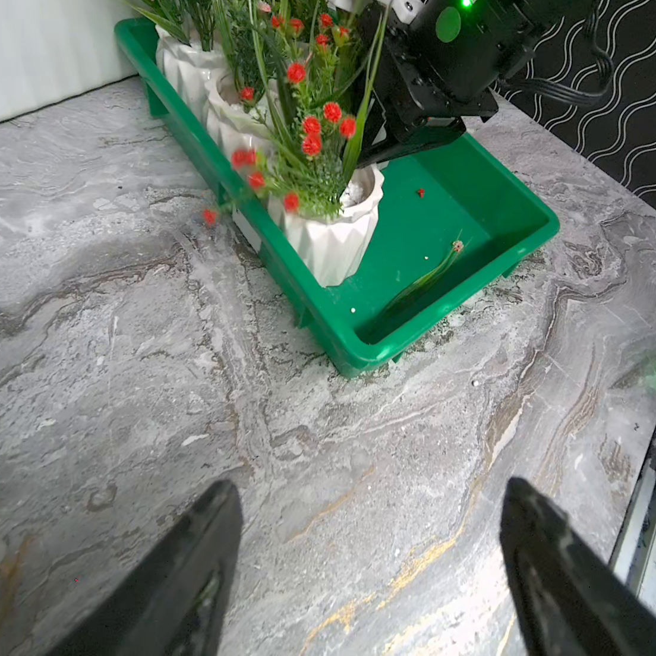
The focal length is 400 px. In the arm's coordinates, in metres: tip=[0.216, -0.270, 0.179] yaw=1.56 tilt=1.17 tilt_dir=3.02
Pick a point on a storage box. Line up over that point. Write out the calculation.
Storage box: at (435, 319)
Spot straight below the gripper: (293, 578)
Error right in the image: about 0.070 m
Error up in the image: about 0.129 m
Image right, in the arm's axes = (cos(yaw), sin(yaw)) = (cos(1.56), sin(1.56)) = (0.011, 1.000)
Image up, in the arm's axes = (-sin(yaw), cos(yaw)) = (-1.000, 0.011)
Move = error right * image right + error up * image up = 0.070 * (0.011, 1.000) + 0.129 * (-1.000, 0.011) = (-0.128, 0.071) m
Target = tip + move = (0.216, -0.270) + (-0.128, 0.071) = (0.088, -0.199) m
Length of the move = sqrt((-0.128)^2 + 0.071^2) = 0.146 m
Lined up before the move (within 0.02 m)? 0.146 >= 0.02, so no
